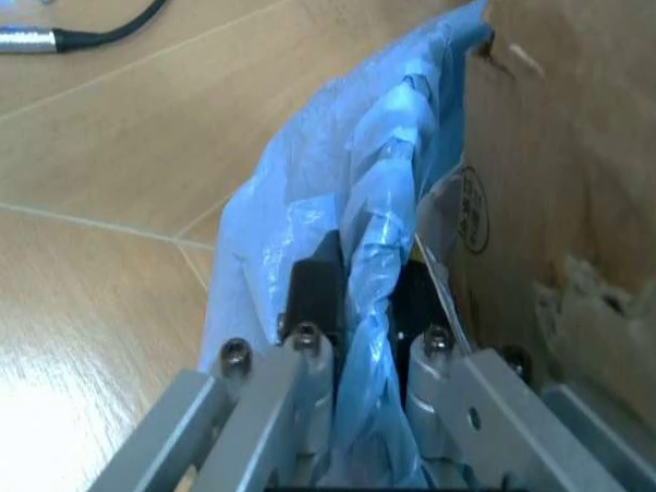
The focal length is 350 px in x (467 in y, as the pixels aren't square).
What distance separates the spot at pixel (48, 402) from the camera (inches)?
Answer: It's about 9.3 inches away.
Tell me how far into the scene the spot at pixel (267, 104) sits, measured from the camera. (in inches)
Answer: Close to 15.8 inches.
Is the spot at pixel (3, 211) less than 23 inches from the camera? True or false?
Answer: True.
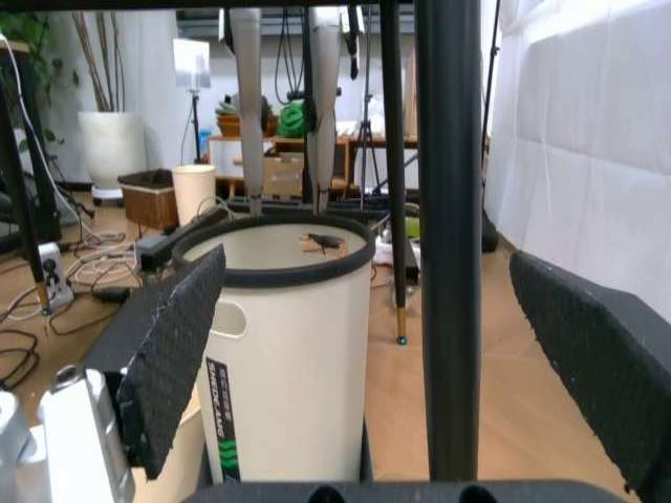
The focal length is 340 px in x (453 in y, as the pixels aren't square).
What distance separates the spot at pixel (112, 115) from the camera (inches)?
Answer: It's about 89.9 inches away.
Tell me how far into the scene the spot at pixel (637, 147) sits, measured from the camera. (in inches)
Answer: Close to 33.3 inches.
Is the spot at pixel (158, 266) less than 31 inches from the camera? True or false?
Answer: False.
